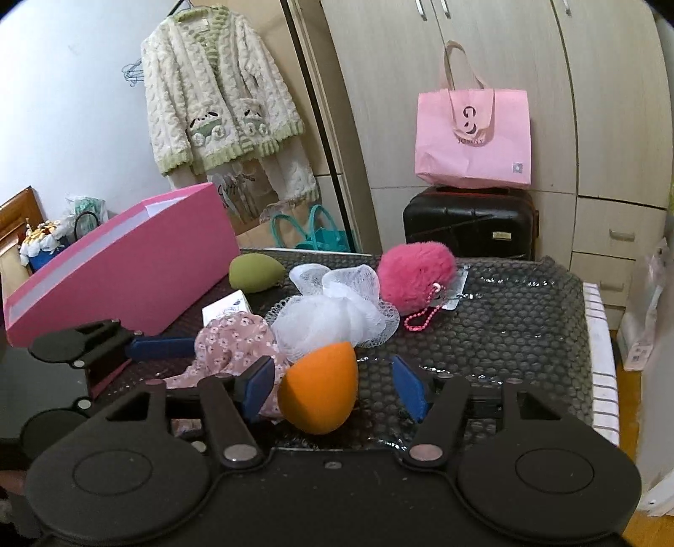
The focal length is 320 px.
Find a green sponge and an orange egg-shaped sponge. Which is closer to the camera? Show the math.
Green sponge: at (255, 272), depth ~ 29.7 cm
Orange egg-shaped sponge: at (319, 388), depth ~ 14.6 cm
Depths: 14.6 < 29.7
Answer: orange egg-shaped sponge
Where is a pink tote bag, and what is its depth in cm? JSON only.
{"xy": [472, 135], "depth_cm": 66.0}
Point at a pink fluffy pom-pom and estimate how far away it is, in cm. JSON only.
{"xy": [414, 276], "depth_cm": 21.2}
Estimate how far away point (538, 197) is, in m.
0.743
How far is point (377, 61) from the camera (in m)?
0.756
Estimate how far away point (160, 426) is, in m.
0.060
